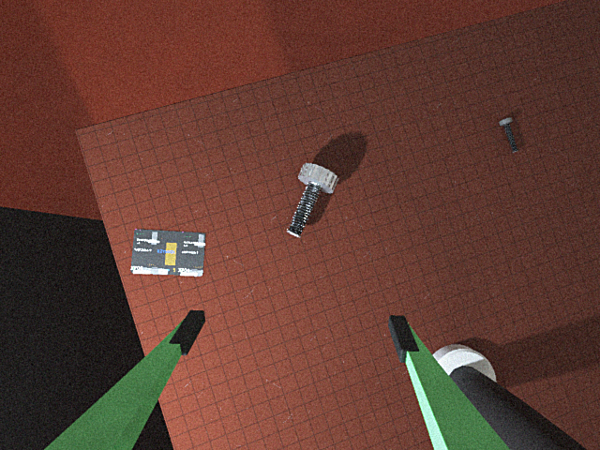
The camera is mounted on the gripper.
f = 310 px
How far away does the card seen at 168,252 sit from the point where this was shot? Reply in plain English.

About 0.389 m.

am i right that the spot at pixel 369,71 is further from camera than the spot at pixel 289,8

nope

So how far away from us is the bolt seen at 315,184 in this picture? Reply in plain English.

The camera is 0.380 m from the bolt seen at 315,184.

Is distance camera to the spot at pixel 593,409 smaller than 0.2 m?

nope

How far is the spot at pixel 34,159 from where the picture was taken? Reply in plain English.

It's about 1.226 m away.

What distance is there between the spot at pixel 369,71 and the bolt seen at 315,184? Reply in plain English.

Approximately 0.186 m.

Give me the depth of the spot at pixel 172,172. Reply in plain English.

0.396 m from the camera.

